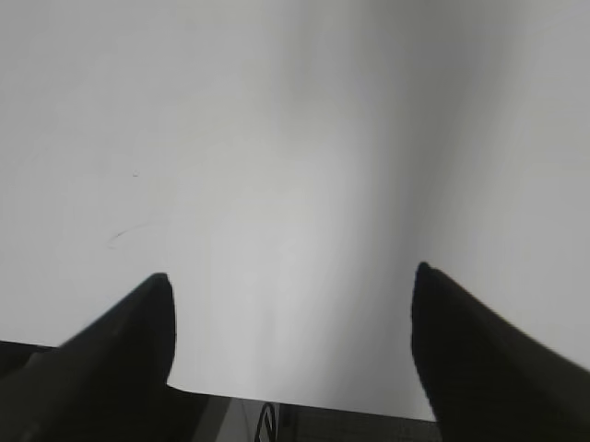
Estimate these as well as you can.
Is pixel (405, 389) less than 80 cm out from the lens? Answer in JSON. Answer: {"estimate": true}
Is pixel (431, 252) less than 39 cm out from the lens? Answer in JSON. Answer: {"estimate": true}
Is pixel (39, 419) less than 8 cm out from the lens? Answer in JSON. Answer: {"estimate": true}
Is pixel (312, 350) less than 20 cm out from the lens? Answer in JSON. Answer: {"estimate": false}
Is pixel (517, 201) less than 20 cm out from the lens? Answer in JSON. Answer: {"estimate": false}
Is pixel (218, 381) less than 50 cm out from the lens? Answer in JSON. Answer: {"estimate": true}
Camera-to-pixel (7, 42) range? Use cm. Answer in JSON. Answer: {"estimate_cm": 30.8}
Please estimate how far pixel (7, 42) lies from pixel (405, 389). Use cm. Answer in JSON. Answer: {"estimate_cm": 36.9}
